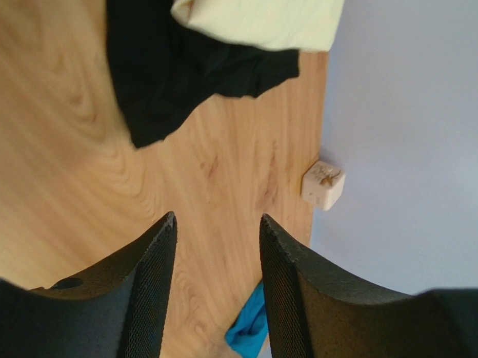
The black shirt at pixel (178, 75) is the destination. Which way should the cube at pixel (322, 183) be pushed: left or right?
left
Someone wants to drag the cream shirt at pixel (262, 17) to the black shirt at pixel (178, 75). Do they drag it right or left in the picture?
left
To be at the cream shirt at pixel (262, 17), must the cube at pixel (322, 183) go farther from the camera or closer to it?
closer
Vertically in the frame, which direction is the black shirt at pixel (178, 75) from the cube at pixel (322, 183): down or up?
up
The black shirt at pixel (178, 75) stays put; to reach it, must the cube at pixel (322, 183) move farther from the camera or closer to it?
closer
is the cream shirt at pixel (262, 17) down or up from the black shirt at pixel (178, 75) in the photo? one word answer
up
